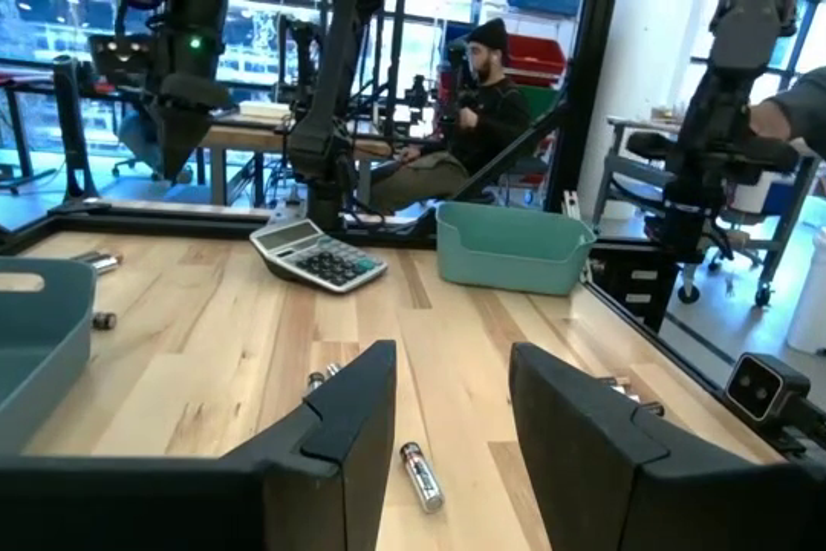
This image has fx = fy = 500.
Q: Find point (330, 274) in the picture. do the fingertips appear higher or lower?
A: lower
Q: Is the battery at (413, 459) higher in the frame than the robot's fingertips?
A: no
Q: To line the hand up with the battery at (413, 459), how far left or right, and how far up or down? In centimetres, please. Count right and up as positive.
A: -1.0, -16.2
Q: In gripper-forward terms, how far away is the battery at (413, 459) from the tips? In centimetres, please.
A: 16.6
